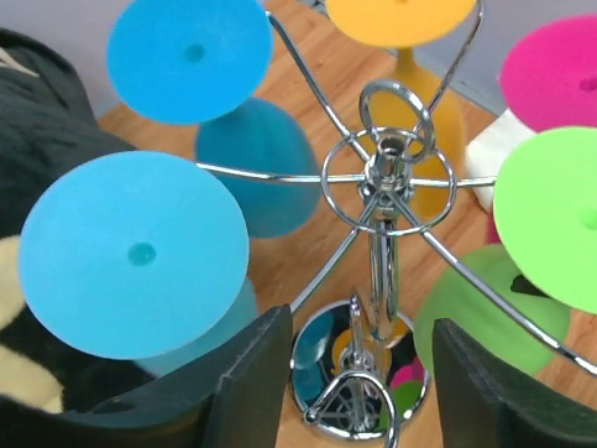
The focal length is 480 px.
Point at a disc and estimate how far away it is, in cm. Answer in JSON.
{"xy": [190, 42], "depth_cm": 21.6}
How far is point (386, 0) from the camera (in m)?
0.234
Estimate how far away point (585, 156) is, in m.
0.175
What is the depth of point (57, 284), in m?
0.159
